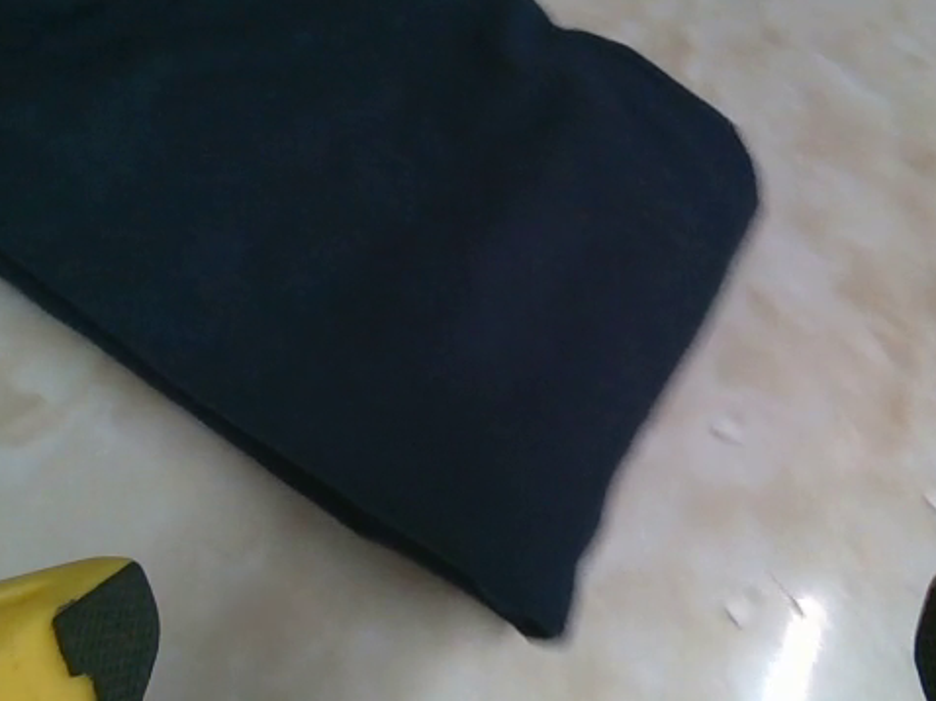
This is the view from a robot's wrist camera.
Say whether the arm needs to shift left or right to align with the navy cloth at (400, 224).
Left.
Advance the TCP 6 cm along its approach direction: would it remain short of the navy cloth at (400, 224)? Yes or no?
Yes.
